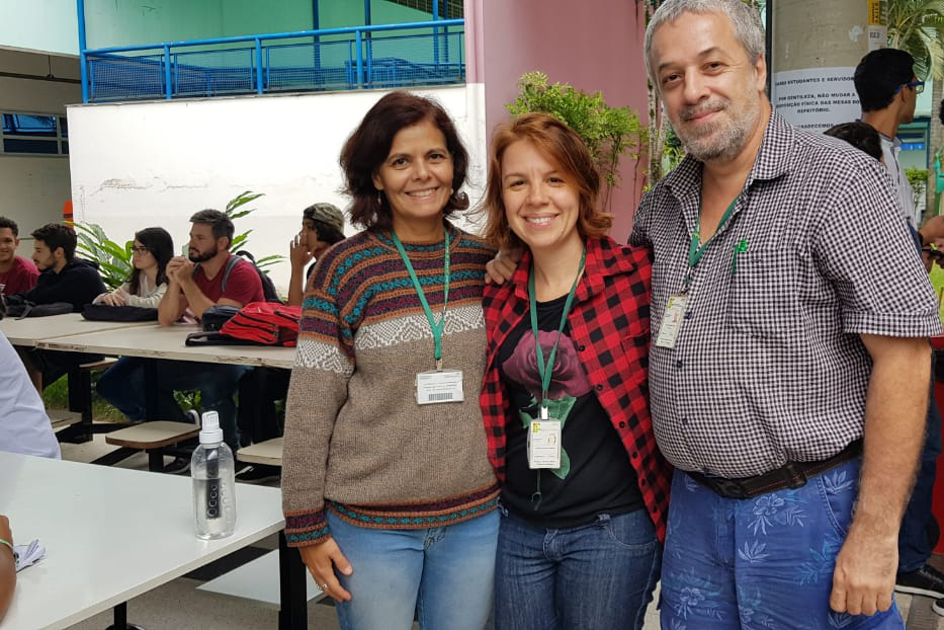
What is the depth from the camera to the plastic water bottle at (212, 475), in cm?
222.3
